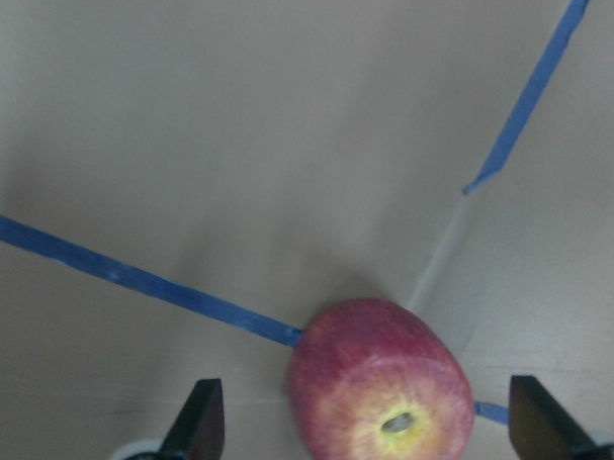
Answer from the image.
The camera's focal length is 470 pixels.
Must the end effector translate rightward to align with the blue tape grid at [574, 14]?
yes
What is the depth gap between the gripper fingertips and the blue tape grid at [574, 14], along the approach direction only? Round it.
0.08 m
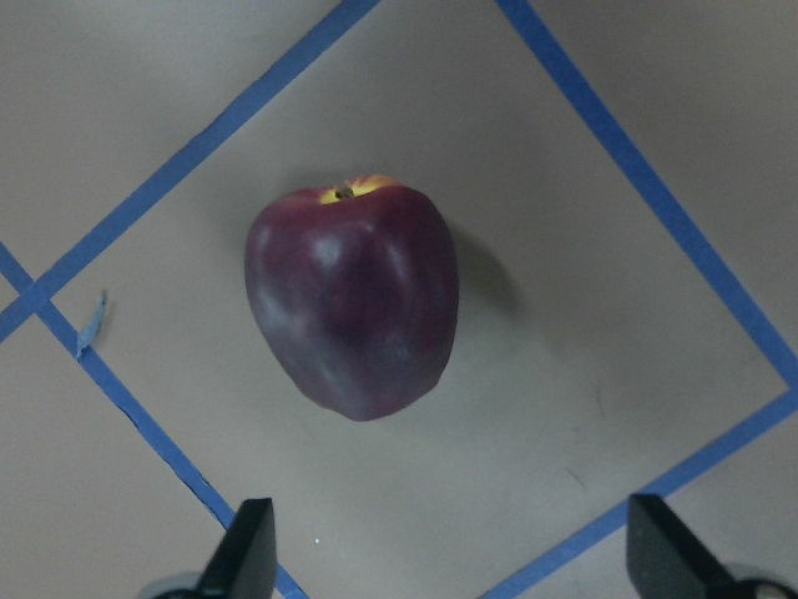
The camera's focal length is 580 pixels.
Must the end effector translate rightward to align with the blue tape grid at [34, 292]?
no
What is the depth gap between the gripper fingertips and the blue tape grid at [34, 292], along the approach direction only? Round it.
0.10 m
